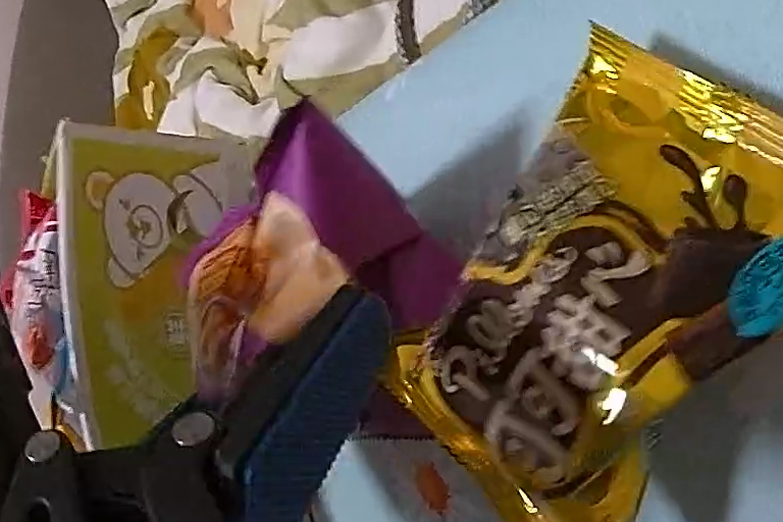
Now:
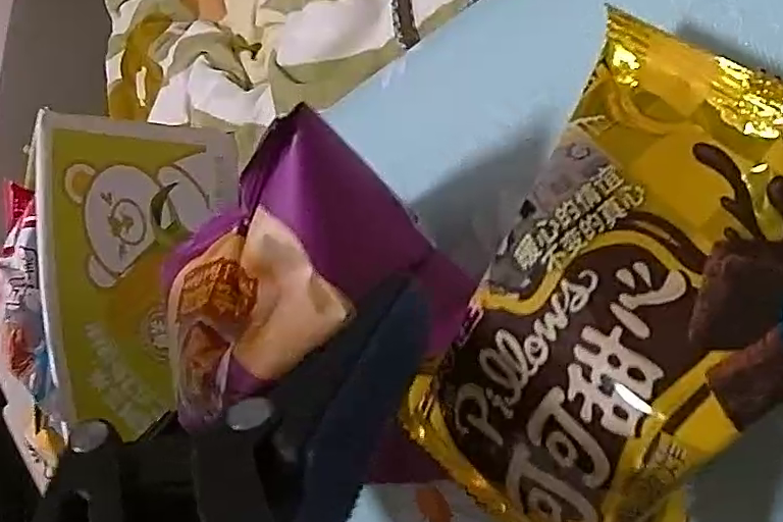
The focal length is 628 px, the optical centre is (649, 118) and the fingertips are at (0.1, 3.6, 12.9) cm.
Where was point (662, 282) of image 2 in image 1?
[629, 259]
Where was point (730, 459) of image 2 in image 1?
[684, 412]
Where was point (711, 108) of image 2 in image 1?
[677, 115]
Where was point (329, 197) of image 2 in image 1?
[333, 183]
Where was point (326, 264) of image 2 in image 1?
[330, 238]
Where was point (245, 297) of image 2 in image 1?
[258, 275]
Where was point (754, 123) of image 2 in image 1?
[714, 129]
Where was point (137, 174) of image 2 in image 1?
[153, 182]
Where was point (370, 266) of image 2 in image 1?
[368, 245]
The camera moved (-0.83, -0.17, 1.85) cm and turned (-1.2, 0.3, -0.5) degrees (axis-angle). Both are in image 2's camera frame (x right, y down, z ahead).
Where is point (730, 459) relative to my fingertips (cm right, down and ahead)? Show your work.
Match in image 1: (684, 412)
Lens distortion: too large to triangulate
Estimated depth ~ 12.9 cm
Right of the camera ~ 1.9 cm
Down from the camera ~ 7.9 cm
Offset = (right, down, depth) - fingertips = (1.9, 7.9, 12.9) - (0.1, 3.6, 12.9) = (1.8, 4.3, 0.0) cm
Would the fingertips close on that exact spot? no
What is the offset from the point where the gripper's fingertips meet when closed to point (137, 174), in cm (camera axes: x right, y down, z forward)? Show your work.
Match in image 1: (153, 182)
Lens distortion: too large to triangulate
Estimated depth ~ 22.9 cm
Right of the camera ~ -25.0 cm
Down from the camera ~ 2.8 cm
Offset = (right, down, depth) - fingertips = (-25.0, 2.8, 22.9) - (0.1, 3.6, 12.9) = (-25.1, -0.8, 10.0) cm
Would the fingertips close on that exact spot? no
